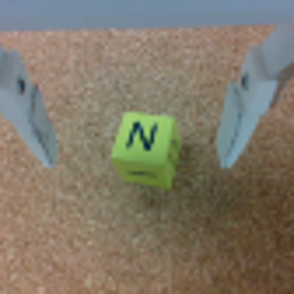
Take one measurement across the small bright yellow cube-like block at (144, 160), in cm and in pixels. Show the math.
Actual span ≈ 4.4 cm
Endpoints: (140, 183), (153, 118)
Apparent span = √((153 − 140)² + (183 − 118)²) = 66 px
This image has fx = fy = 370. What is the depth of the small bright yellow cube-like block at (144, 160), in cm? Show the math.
Depth = focal length × actual span / apparent span = 370 × 4.4 / 66 = 24.7 cm
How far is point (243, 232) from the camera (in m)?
0.23
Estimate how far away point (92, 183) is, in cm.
26.0
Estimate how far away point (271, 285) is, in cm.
20.8
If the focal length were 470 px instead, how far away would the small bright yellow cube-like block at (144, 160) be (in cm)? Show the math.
Depth = focal length × actual span / apparent span = 470 × 4.4 / 66 = 31.3 cm
